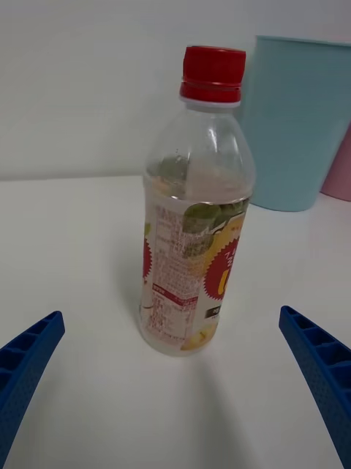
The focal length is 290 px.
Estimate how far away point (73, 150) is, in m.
0.475
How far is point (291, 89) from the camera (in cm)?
36.6
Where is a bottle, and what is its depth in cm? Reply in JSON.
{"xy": [199, 185], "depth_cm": 15.2}
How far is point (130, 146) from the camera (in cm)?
49.7
